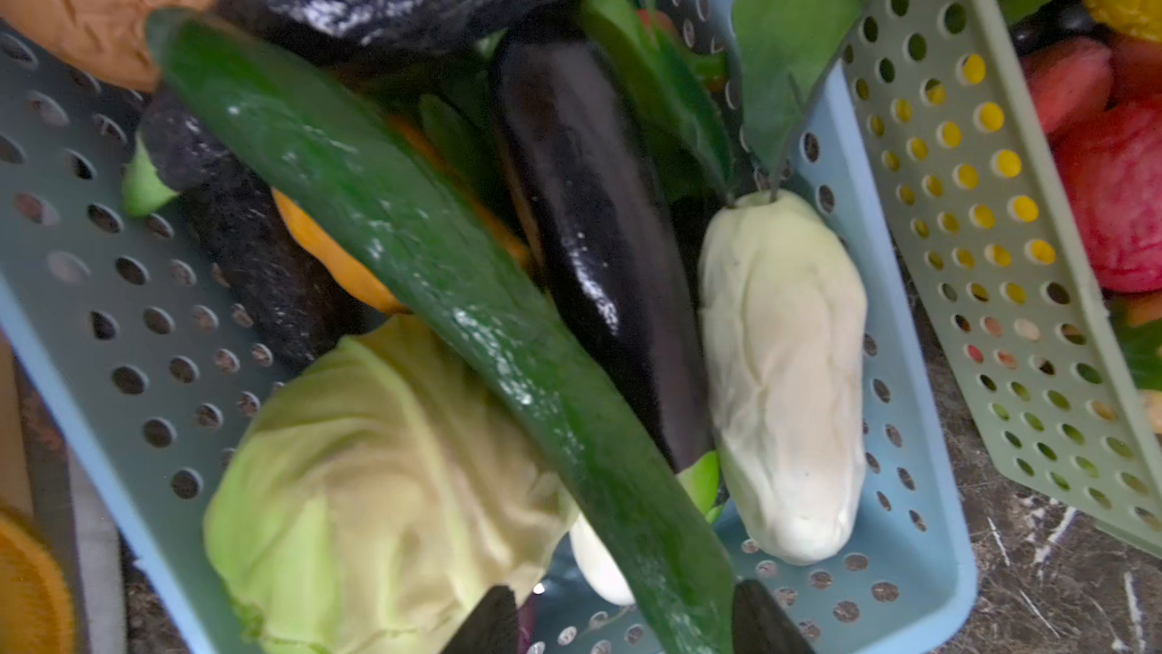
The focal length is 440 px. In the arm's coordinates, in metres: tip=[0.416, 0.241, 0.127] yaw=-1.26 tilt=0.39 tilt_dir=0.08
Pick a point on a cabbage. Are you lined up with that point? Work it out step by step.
Cabbage: pixel (389, 500)
Where the gripper would land: (616, 570)
Gap right in the image ≈ -0.051 m
Gap up in the image ≈ 0.020 m
Image right, in the arm's axes = (cos(yaw), sin(yaw)) = (cos(-1.26), sin(-1.26)) = (0.306, -0.952)
Image up, in the arm's axes = (-sin(yaw), cos(yaw)) = (0.952, 0.306)
Move = gap right * image right + gap up * image up = -0.051 * (0.306, -0.952) + 0.020 * (0.952, 0.306) = (0.003, 0.055) m
Goal = tip + move = (0.416, 0.241) + (0.003, 0.055) = (0.419, 0.296) m
Length of the move = sqrt(0.003^2 + 0.055^2) = 0.055 m
Lined up (within 0.02 m)? 0.055 >= 0.02, so no
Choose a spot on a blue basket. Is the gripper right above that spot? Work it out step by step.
Blue basket: pixel (132, 339)
Where the gripper would land: (616, 570)
Gap right in the image ≈ -0.133 m
Gap up in the image ≈ 0.053 m
Image right, in the arm's axes = (cos(yaw), sin(yaw)) = (cos(-1.26), sin(-1.26)) = (0.306, -0.952)
Image up, in the arm's axes = (-sin(yaw), cos(yaw)) = (0.952, 0.306)
Move = gap right * image right + gap up * image up = -0.133 * (0.306, -0.952) + 0.053 * (0.952, 0.306) = (0.010, 0.143) m
Goal = tip + move = (0.416, 0.241) + (0.010, 0.143) = (0.426, 0.384) m
Length of the move = sqrt(0.010^2 + 0.143^2) = 0.143 m
Lined up (within 0.02 m)? 0.143 >= 0.02, so no
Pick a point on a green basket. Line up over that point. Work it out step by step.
Green basket: pixel (972, 195)
Where the gripper would land: (616, 570)
Gap right in the image ≈ 0.131 m
Gap up in the image ≈ 0.099 m
Image right, in the arm's axes = (cos(yaw), sin(yaw)) = (cos(-1.26), sin(-1.26)) = (0.306, -0.952)
Image up, in the arm's axes = (-sin(yaw), cos(yaw)) = (0.952, 0.306)
Move = gap right * image right + gap up * image up = 0.131 * (0.306, -0.952) + 0.099 * (0.952, 0.306) = (0.134, -0.094) m
Goal = tip + move = (0.416, 0.241) + (0.134, -0.094) = (0.550, 0.147) m
Length of the move = sqrt(0.134^2 + (-0.094)^2) = 0.164 m
Lined up to begin with (within 0.02 m)? 0.164 >= 0.02, so no
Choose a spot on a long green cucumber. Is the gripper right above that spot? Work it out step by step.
Long green cucumber: pixel (319, 143)
Where the gripper would land: (616, 570)
Gap right in the image ≈ -0.062 m
Gap up in the image ≈ 0.092 m
Image right, in the arm's axes = (cos(yaw), sin(yaw)) = (cos(-1.26), sin(-1.26)) = (0.306, -0.952)
Image up, in the arm's axes = (-sin(yaw), cos(yaw)) = (0.952, 0.306)
Move = gap right * image right + gap up * image up = -0.062 * (0.306, -0.952) + 0.092 * (0.952, 0.306) = (0.069, 0.087) m
Goal = tip + move = (0.416, 0.241) + (0.069, 0.087) = (0.485, 0.328) m
Length of the move = sqrt(0.069^2 + 0.087^2) = 0.111 m
Lined up (within 0.02 m)? 0.111 >= 0.02, so no
